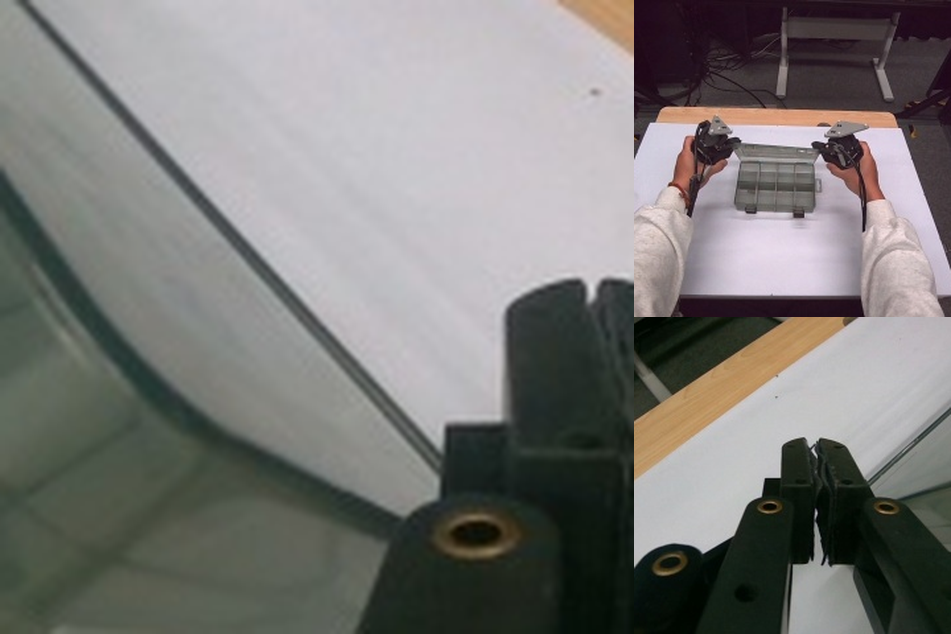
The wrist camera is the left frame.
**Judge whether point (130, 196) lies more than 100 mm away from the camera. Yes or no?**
Yes.

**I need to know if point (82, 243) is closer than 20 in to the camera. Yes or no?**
Yes.

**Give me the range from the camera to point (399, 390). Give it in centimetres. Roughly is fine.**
I'd estimate 24 cm.

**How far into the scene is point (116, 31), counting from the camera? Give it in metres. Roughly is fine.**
0.32 m from the camera.

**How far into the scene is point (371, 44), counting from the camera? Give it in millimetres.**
About 319 mm from the camera.

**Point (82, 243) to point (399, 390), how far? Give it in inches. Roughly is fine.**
Looks like 3 in.

